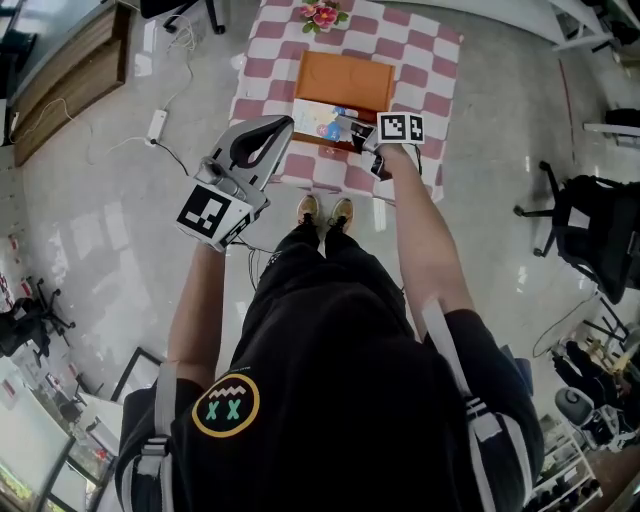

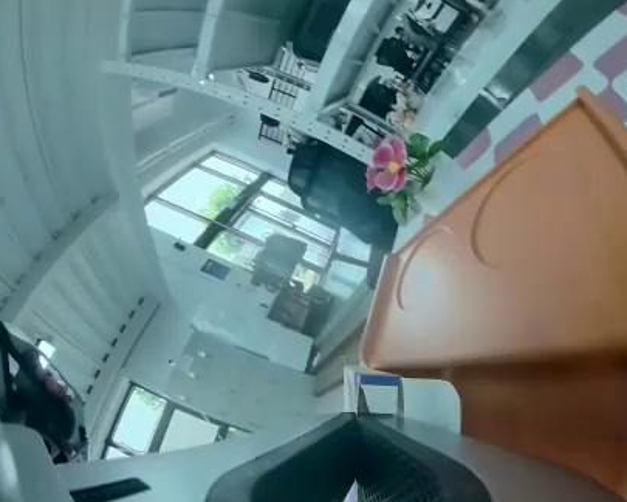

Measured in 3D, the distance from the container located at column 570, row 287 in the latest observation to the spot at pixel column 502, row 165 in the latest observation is 0.11 m.
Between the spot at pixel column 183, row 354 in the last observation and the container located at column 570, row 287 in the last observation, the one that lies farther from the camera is the spot at pixel column 183, row 354 in the last observation.
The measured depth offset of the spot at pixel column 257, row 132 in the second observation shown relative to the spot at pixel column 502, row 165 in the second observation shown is 5.69 m.
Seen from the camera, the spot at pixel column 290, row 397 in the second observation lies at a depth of 2.60 m.
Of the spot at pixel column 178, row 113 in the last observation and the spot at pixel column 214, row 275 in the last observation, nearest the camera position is the spot at pixel column 214, row 275 in the last observation.
